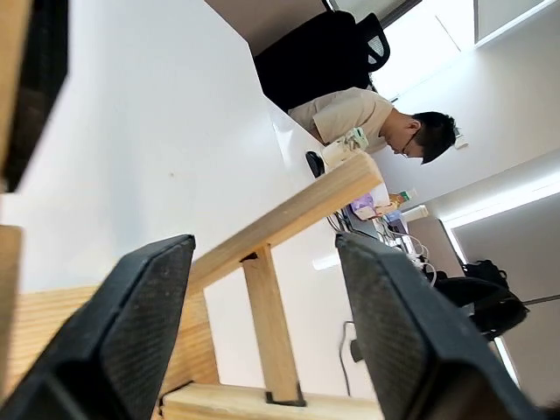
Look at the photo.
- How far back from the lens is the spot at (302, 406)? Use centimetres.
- Roughly 14.0 cm.
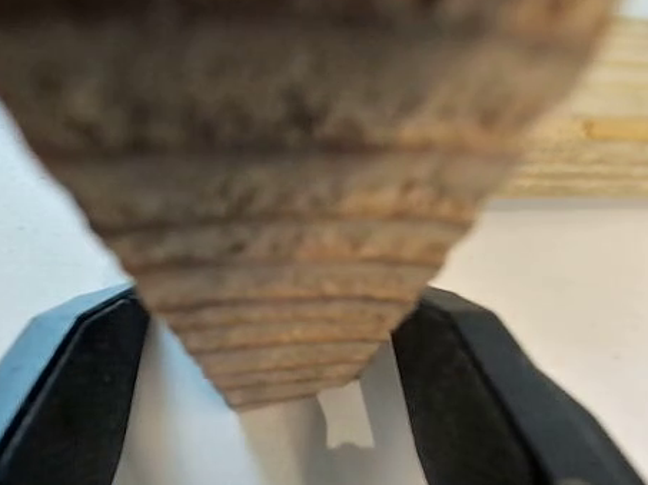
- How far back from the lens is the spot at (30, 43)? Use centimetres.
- Roughly 2.9 cm.
